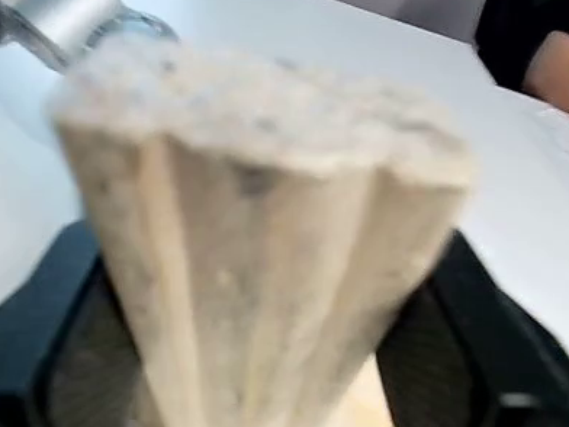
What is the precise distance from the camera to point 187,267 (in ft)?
0.196

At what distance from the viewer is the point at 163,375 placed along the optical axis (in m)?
0.076

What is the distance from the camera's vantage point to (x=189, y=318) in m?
0.066

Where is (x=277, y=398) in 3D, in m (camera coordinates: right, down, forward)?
(-0.001, 0.034, 0.082)

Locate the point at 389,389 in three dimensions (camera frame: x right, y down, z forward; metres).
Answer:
(0.017, 0.029, 0.077)

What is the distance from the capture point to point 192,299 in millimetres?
63

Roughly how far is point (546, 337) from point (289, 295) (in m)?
0.034

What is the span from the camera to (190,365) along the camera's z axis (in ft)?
0.240

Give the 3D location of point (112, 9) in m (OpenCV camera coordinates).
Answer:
(-0.103, -0.122, 0.252)

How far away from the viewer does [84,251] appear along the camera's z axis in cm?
6.3

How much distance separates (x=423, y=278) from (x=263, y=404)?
39 mm

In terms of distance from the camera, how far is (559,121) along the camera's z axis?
0.693 metres

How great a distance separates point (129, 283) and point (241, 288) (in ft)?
0.053

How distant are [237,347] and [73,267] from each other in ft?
0.091

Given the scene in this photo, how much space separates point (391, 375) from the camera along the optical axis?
0.249 ft

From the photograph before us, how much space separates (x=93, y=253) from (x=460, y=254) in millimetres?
55

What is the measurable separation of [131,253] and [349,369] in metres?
0.044

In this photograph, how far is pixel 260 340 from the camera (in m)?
0.069
